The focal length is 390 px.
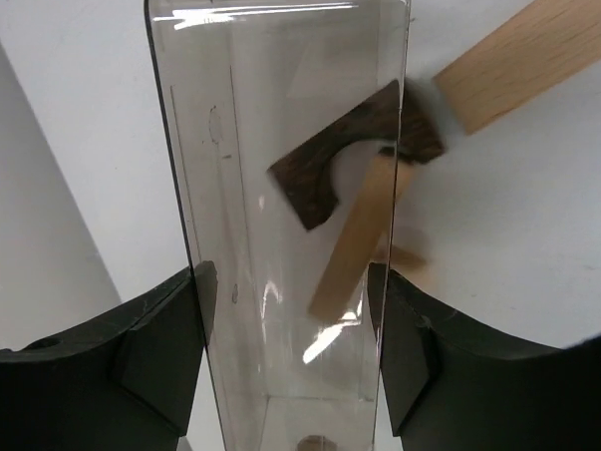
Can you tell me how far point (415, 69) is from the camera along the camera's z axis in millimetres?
150

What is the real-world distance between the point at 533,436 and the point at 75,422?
6.8 cm

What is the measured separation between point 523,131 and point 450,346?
100 mm

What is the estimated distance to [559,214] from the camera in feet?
0.45

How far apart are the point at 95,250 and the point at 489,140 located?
0.51 m

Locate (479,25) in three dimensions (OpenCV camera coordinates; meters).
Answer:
(0.061, -0.068, 0.131)

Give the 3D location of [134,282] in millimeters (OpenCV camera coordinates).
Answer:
(-179, 62, 419)

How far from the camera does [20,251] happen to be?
0.46 meters

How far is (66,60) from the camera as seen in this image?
32.2 cm

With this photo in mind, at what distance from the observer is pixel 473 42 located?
0.13m

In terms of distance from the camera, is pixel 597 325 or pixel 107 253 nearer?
pixel 597 325

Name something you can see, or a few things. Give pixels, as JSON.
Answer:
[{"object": "clear plastic box", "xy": [271, 112]}]

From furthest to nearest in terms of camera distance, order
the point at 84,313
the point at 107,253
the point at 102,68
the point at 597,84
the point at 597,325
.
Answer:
the point at 84,313
the point at 107,253
the point at 102,68
the point at 597,325
the point at 597,84

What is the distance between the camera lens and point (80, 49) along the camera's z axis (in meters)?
0.30

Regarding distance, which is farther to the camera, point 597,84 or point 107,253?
point 107,253

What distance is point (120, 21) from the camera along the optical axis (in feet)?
0.84

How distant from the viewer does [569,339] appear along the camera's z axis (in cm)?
15.2

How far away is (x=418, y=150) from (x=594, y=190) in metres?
0.06
